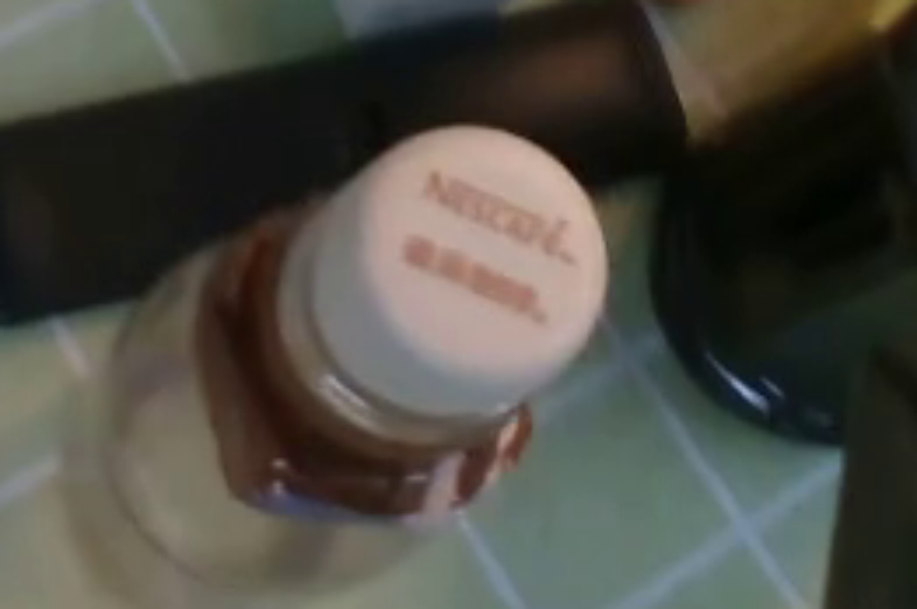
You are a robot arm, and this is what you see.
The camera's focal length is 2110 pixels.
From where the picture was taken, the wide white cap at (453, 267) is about 238 mm away.
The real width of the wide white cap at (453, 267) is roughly 35 mm.
